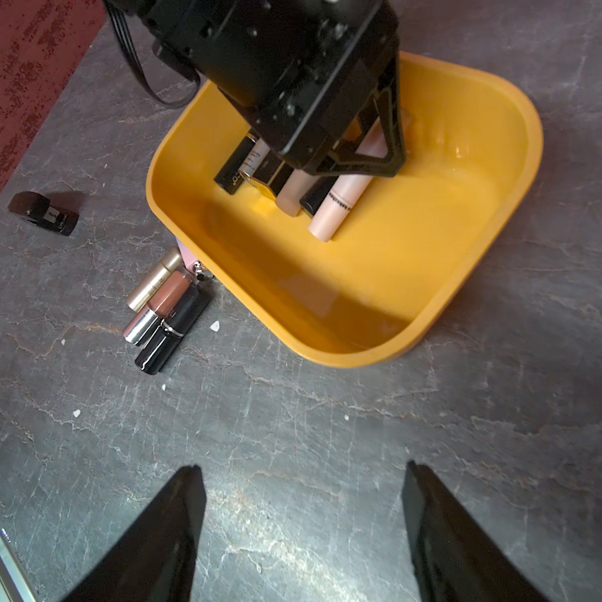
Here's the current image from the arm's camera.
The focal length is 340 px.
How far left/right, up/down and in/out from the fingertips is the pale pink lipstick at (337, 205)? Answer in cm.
Right 2.5cm, then up 3.4cm, then forward 17.3cm
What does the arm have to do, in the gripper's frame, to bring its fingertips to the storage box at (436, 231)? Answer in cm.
Right 8.9cm, then up 2.3cm, then forward 15.4cm
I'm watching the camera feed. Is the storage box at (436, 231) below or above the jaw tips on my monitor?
Above
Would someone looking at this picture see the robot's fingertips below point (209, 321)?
Yes
